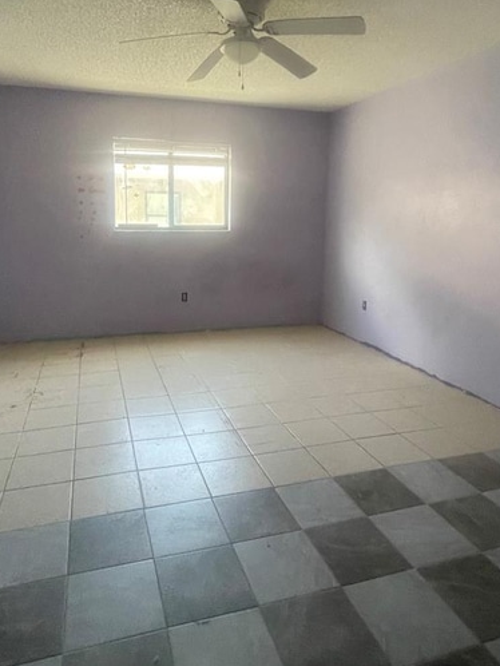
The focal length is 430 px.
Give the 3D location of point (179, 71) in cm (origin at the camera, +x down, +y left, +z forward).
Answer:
(-223, 60, 337)

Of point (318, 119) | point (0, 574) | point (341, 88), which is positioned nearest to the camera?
point (0, 574)

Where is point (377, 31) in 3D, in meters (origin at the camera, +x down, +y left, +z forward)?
(-1.98, -0.83, 2.63)

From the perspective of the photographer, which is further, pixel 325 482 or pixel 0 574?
pixel 325 482

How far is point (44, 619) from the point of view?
60.4 inches

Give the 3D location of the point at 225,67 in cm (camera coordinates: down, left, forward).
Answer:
(-213, 20, 319)

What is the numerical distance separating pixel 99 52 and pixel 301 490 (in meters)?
3.25

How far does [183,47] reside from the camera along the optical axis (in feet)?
9.34

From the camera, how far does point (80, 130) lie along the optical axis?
13.4 feet

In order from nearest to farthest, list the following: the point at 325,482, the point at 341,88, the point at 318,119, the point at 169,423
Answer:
1. the point at 325,482
2. the point at 169,423
3. the point at 341,88
4. the point at 318,119

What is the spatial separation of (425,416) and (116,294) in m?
3.23

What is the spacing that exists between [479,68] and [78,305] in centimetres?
419

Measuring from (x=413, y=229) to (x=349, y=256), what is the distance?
1.04m

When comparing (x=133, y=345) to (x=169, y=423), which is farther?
(x=133, y=345)

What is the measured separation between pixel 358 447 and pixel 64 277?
3.39m

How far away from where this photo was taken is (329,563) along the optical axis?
6.02ft

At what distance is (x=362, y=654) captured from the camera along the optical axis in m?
1.50

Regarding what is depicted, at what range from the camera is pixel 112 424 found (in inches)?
112

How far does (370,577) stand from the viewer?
5.85ft

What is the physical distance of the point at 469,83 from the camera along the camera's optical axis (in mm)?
3124

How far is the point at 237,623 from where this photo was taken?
1.57 meters

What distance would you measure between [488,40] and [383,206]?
165cm

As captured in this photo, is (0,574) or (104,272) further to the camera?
(104,272)
